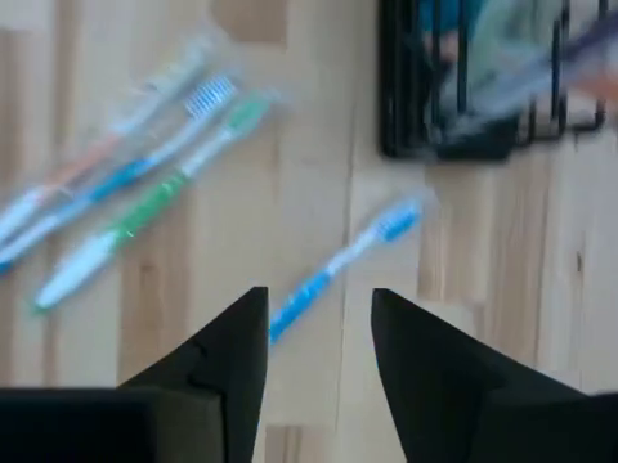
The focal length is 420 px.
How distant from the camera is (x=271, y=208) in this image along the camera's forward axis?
0.248 meters

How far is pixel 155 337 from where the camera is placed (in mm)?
242

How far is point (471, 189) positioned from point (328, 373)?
14.2 cm

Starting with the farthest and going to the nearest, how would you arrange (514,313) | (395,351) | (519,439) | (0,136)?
1. (514,313)
2. (0,136)
3. (395,351)
4. (519,439)

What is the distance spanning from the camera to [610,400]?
40 mm

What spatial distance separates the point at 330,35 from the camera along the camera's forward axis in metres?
0.248

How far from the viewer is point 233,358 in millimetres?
66

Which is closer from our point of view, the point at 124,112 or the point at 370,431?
the point at 124,112

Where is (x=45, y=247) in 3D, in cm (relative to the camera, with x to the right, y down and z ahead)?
(-15.3, 0.9, 23.1)

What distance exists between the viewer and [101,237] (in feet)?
0.765

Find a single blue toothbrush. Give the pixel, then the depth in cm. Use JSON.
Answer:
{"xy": [344, 257], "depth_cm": 25.3}

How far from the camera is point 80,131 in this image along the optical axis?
0.233 metres

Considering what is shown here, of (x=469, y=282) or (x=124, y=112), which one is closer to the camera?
(x=124, y=112)

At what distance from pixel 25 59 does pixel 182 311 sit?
171mm

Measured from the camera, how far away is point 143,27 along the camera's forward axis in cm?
23.5

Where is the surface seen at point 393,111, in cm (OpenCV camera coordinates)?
(4.6, -6.7, 23.7)

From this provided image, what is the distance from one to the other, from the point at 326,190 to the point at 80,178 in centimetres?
14.4

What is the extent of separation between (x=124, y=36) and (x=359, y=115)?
14.5 cm
